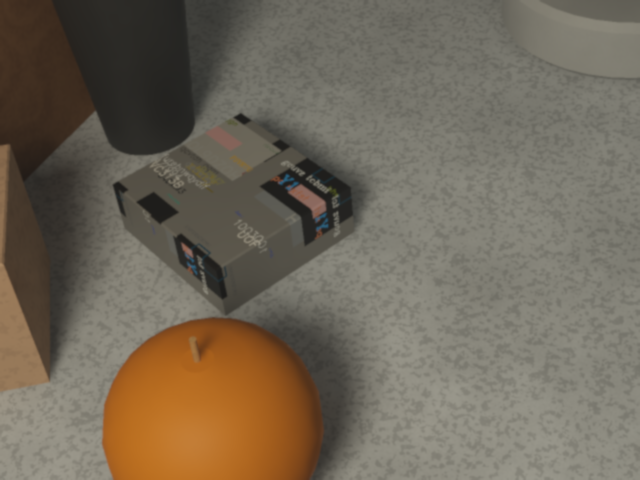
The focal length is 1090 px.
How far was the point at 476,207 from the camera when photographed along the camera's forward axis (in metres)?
0.52

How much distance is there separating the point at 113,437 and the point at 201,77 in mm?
295

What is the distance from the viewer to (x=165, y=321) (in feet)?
1.56

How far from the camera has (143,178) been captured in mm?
505

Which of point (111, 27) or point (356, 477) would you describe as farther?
point (111, 27)

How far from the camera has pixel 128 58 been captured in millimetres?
518

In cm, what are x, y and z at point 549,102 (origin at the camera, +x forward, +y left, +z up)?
(57.0, -12.0, 7.2)

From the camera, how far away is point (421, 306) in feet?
1.54

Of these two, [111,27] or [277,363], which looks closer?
[277,363]

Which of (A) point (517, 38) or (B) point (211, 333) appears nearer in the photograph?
(B) point (211, 333)

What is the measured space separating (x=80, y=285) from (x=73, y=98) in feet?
0.41

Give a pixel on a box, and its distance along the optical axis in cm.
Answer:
[235,211], 48.2 cm

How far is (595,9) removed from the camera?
22.31 inches

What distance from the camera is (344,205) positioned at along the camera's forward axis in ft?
1.62

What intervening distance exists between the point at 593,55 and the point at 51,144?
287 mm

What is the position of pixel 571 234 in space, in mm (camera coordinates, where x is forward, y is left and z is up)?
(496, -114, 2)

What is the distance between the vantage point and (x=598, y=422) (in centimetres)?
41.9

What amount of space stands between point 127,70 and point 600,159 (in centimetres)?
23.3
